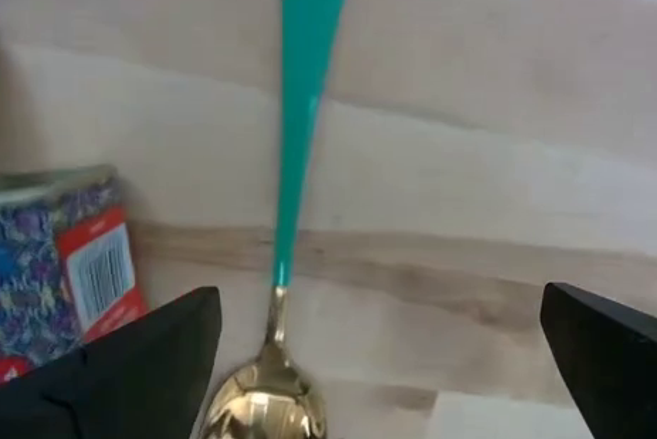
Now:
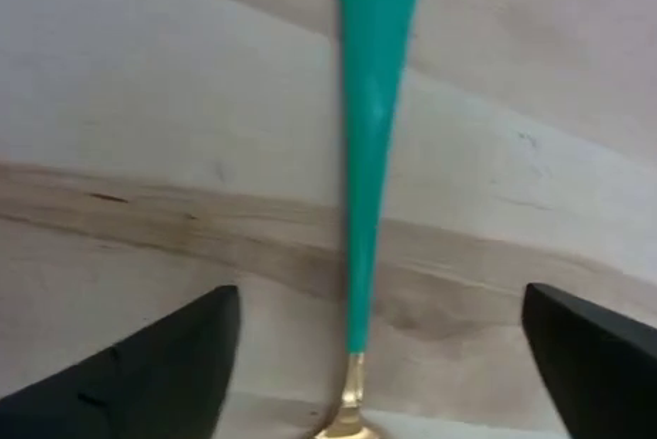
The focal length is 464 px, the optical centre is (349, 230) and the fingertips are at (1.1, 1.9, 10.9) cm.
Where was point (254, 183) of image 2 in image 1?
[363, 224]
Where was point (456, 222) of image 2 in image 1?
[513, 234]
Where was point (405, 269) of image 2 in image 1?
[480, 275]
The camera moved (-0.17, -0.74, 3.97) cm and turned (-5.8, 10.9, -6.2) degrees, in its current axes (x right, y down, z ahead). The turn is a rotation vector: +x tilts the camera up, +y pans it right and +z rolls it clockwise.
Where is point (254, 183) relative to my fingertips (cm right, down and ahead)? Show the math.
Same point in image 1: (363, 224)
Lens distortion: small
Without the rotation = (363, 224) rotated by (5.8, -10.9, 6.2) degrees = (277, 173)
Disparity in x = 277 − 254 = 23 px
Pixels from centre = 277 − 349 = -72 px
Depth = (focal length × move right − pixels from centre × move ahead) ÷ disparity = (464 × (-0.17) − (-72) × 3.97) ÷ 23 = (-78.88 − (-285.84)) ÷ 23 = 206.96 ÷ 23 = 9.0 cm
Right of the camera = (x − centre x) × depth ÷ focal length = (254 − 349) × 9.0 ÷ 464 = -1.8 cm
Down from the camera = (y − centre y) × depth ÷ focal length = (183 − 230) × 9.0 ÷ 464 = -0.9 cm
Offset = (right, down, depth) − fingertips = (-1.8, -0.9, 9.0) − (1.1, 1.9, 10.9) = (-2.9, -2.8, -1.9) cm
Between the fingers? no
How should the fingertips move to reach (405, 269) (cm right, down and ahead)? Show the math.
Same point in image 1: (480, 275)
Lens distortion: small
Without the rotation = (480, 275) rotated by (5.8, -10.9, 6.2) degrees = (385, 236)
Disparity in y = 236 − 269 = -33 px
Pixels from centre = 236 − 230 = 6 px
Depth = (focal length × move down − pixels from centre × move ahead) ÷ disparity = (464 × (-0.74) − 6 × 3.97) ÷ (-33) = (-343.36 − 23.82) ÷ (-33) = -367.18 ÷ (-33) = 11.1 cm
Right of the camera = (x − centre x) × depth ÷ focal length = (405 − 349) × 11.1 ÷ 464 = 1.3 cm
Down from the camera = (y − centre y) × depth ÷ focal length = (269 − 230) × 11.1 ÷ 464 = 0.9 cm
Offset = (right, down, depth) − fingertips = (1.3, 0.9, 11.1) − (1.1, 1.9, 10.9) = (0.2, -1.0, 0.2) cm
Between the fingers? maybe
